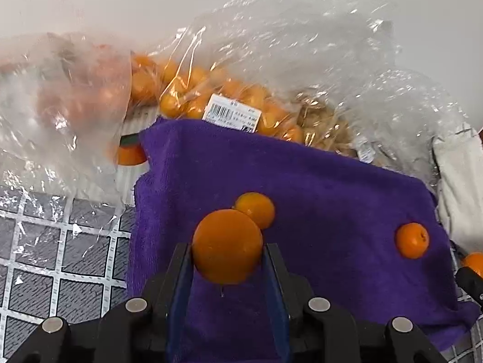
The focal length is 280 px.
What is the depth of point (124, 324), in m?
0.07
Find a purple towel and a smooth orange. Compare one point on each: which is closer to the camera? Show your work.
Purple towel: at (341, 210), depth: about 29.0 cm
Smooth orange: at (226, 239), depth: about 11.4 cm
Comparison: 11.4 < 29.0
Closer: smooth orange
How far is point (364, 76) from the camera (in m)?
0.33
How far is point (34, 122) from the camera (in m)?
0.20
